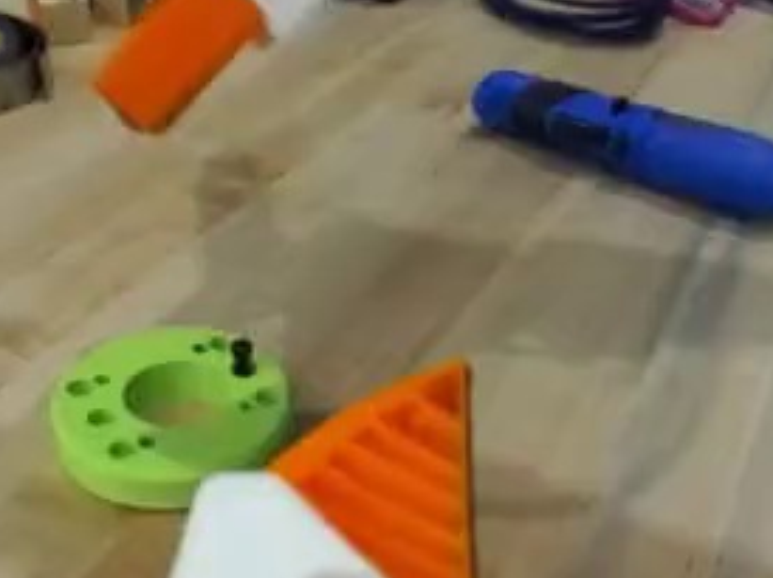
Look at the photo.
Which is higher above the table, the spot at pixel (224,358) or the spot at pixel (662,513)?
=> The spot at pixel (224,358) is higher.
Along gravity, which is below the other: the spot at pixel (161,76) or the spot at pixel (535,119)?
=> It's the spot at pixel (535,119).
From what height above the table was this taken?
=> The camera is at 11.1 in.
